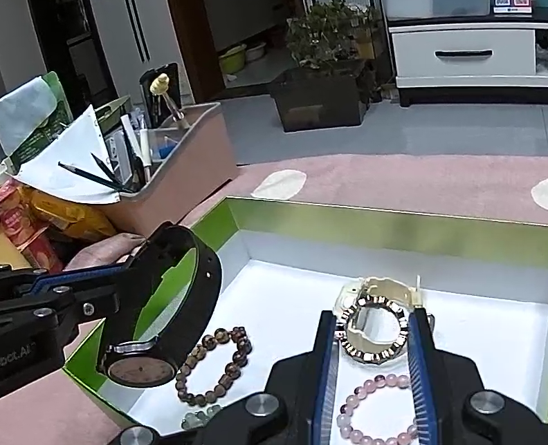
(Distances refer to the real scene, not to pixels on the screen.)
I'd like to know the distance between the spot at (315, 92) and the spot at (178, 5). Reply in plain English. Around 132 centimeters, point to point.
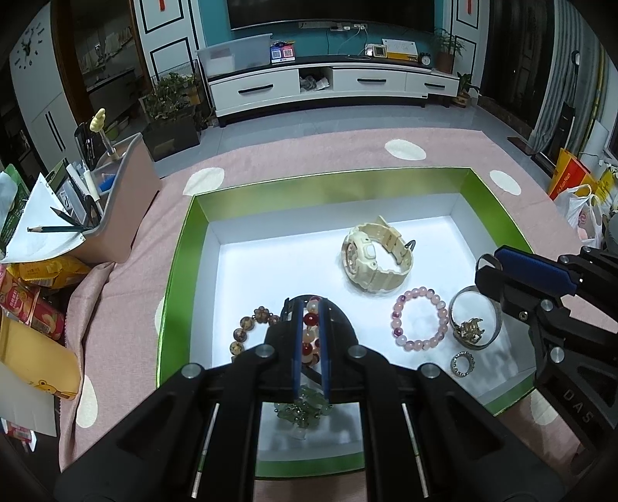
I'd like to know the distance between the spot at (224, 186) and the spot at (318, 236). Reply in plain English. Around 16 centimeters, point to point.
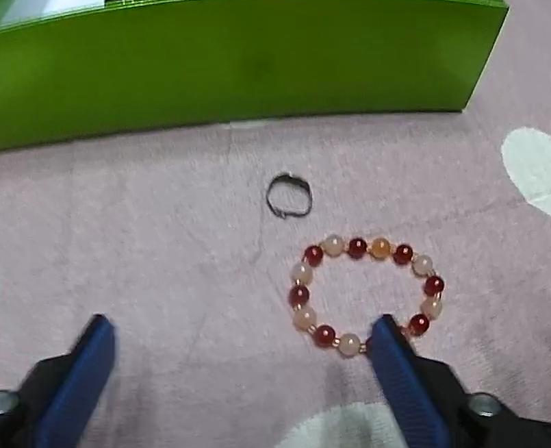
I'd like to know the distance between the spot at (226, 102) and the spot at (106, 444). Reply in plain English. Around 16 centimeters, point to point.
